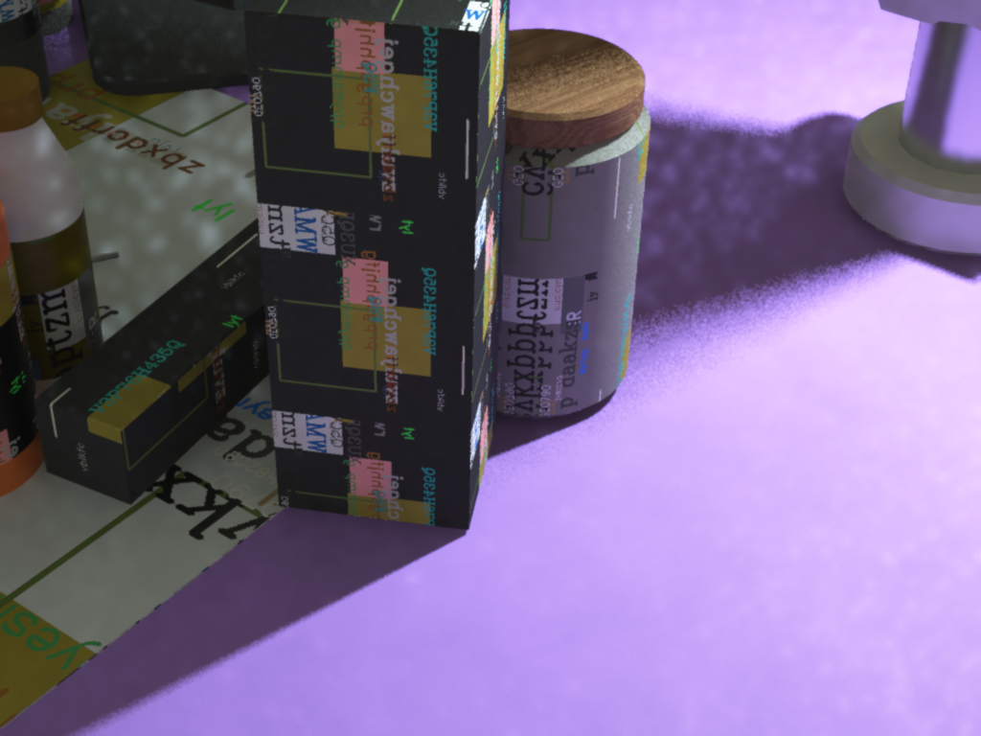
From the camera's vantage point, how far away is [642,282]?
772 mm

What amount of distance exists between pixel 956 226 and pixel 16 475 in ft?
1.490

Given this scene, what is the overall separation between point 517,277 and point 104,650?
0.210 metres

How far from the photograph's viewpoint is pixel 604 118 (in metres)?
0.603

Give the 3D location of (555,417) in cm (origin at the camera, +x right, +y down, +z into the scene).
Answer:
(2.8, 2.1, 68.6)

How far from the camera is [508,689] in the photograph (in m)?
0.562

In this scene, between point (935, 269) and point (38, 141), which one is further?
point (935, 269)

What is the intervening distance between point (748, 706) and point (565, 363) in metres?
0.168

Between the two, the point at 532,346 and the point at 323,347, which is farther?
the point at 532,346

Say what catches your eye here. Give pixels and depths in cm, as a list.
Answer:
- box (380, 247): 55.4 cm

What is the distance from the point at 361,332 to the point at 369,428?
0.044 m

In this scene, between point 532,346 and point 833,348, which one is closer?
point 532,346

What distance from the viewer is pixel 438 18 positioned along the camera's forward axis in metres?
0.508

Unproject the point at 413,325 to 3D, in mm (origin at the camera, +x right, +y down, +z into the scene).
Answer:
(-27, -15, 571)

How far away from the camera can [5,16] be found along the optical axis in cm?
85.8

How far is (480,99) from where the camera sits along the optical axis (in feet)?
1.703

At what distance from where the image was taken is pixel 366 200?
544 mm

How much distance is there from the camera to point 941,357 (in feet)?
2.387
